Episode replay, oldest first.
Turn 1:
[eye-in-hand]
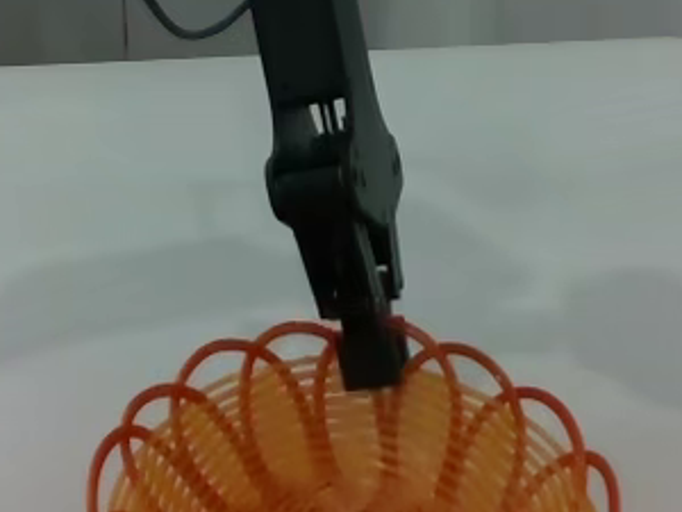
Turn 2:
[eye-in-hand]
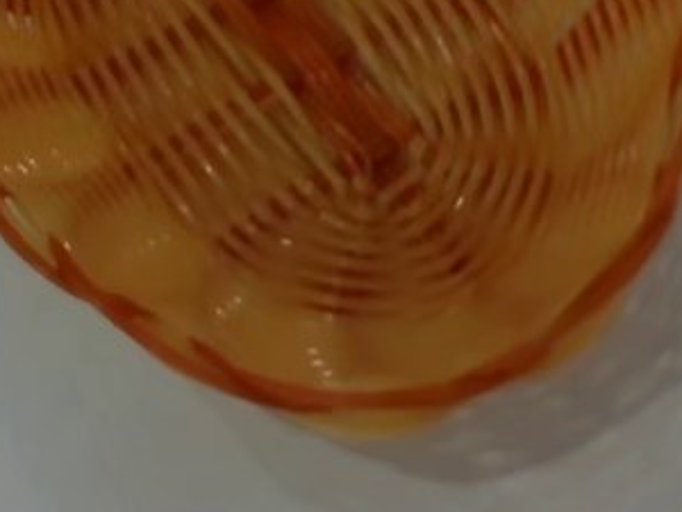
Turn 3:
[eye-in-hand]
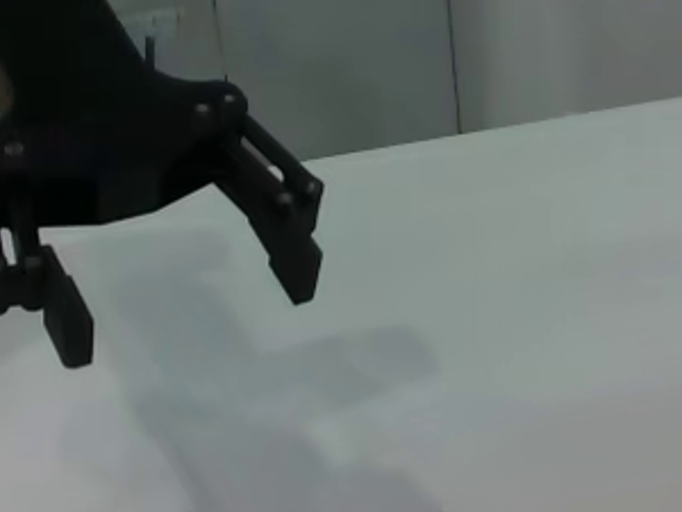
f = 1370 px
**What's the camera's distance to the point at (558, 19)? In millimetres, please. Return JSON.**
{"result_mm": 1406}

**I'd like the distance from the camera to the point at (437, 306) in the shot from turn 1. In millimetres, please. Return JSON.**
{"result_mm": 565}

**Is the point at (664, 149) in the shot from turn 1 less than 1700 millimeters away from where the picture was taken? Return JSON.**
{"result": true}

